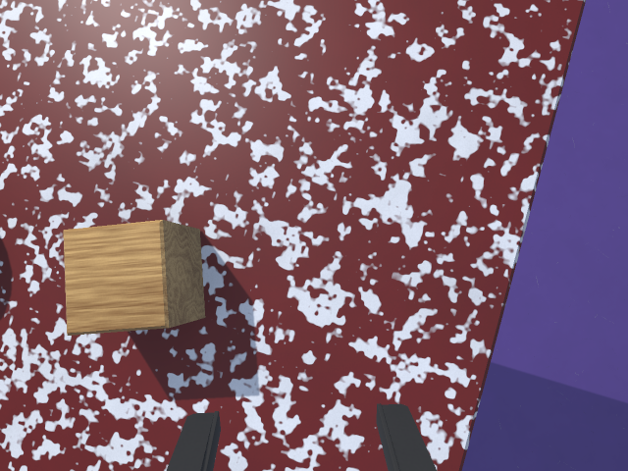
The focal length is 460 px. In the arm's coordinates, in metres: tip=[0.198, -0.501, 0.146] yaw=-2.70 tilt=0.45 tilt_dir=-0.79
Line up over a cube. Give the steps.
Cube: pixel (132, 277)
Where the gripper would land: (332, 344)
Offset right in the image ≈ -0.083 m
Offset up in the image ≈ 0.037 m
Image right, in the arm's axes = (cos(yaw), sin(yaw)) = (cos(-2.70), sin(-2.70)) = (-0.904, -0.427)
Image up, in the arm's axes = (-sin(yaw), cos(yaw)) = (0.427, -0.904)
Move = offset right * image right + offset up * image up = -0.083 * (-0.904, -0.427) + 0.037 * (0.427, -0.904) = (0.091, 0.002) m
New position = tip + move = (0.198, -0.501) + (0.091, 0.002) = (0.289, -0.499) m
Length of the move = sqrt(0.091^2 + 0.002^2) = 0.091 m
Already lined up (within 0.02 m)? 0.091 >= 0.02, so no
